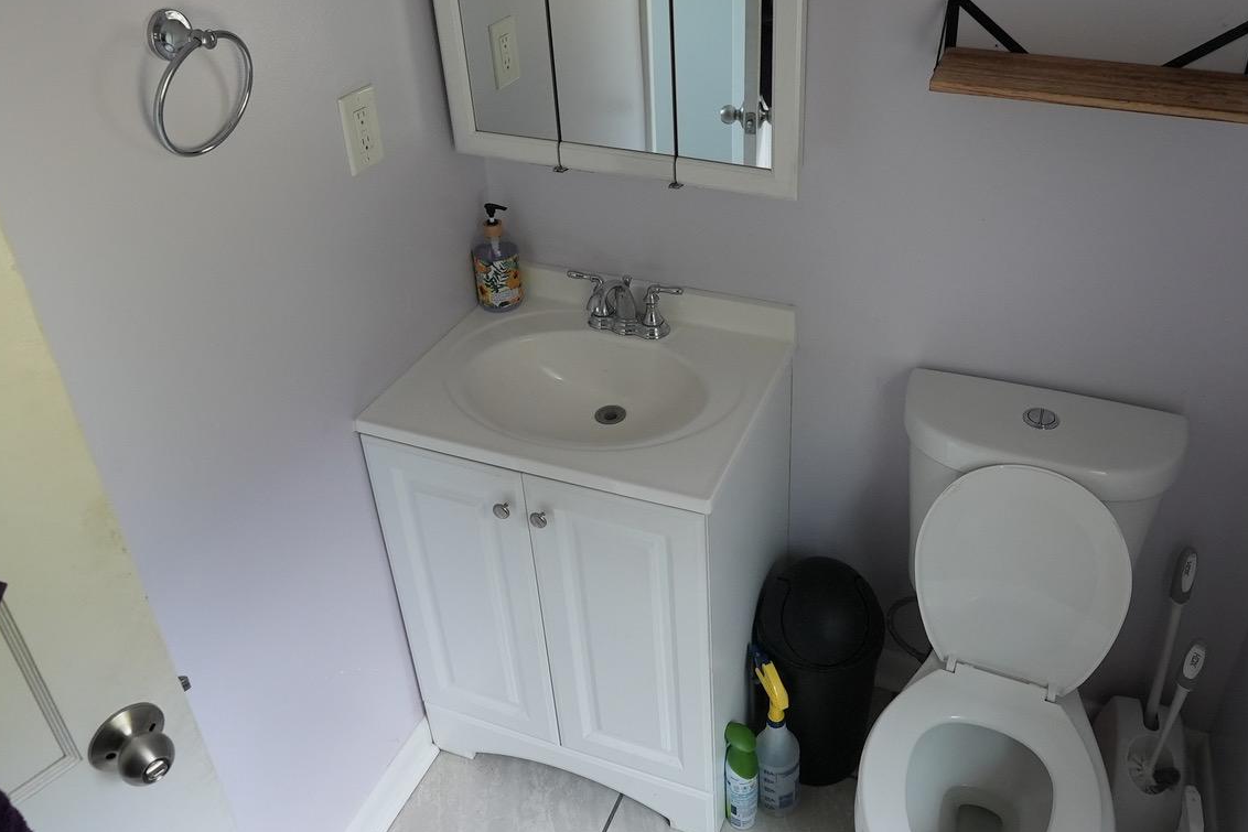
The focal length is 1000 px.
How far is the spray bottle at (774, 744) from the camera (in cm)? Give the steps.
Opposite edges: (771, 660), (774, 813)
Physical span across the view ~ 28.6 cm
Apparent span = sqrt((774 - 771)**2 + (813 - 660)**2) = 153 px
Depth = focal length * physical span / apparent span = 1000 * 28.6 / 153 = 186.9 cm
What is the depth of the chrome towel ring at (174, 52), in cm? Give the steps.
Opposite edges: (180, 11), (180, 157)
Physical span across the view ~ 17.3 cm
Apparent span = 157 - 11 = 146 px
Depth = focal length * physical span / apparent span = 1000 * 17.3 / 146 = 118.5 cm
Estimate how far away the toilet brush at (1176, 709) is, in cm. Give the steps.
Opposite edges: (1197, 644), (1145, 790)
Physical span across the view ~ 27.6 cm
Apparent span = sqrt((1197 - 1145)**2 + (790 - 644)**2) = 155 px
Depth = focal length * physical span / apparent span = 1000 * 27.6 / 155 = 178.1 cm
